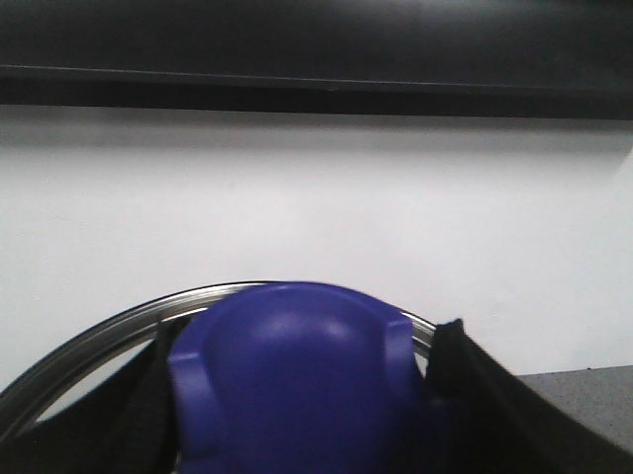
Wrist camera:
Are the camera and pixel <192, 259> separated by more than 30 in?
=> no
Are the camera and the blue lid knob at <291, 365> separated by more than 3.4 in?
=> yes
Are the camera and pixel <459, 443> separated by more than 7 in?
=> no
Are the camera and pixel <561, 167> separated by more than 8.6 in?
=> yes
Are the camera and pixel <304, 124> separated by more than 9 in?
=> yes
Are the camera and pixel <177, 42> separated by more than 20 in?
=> no
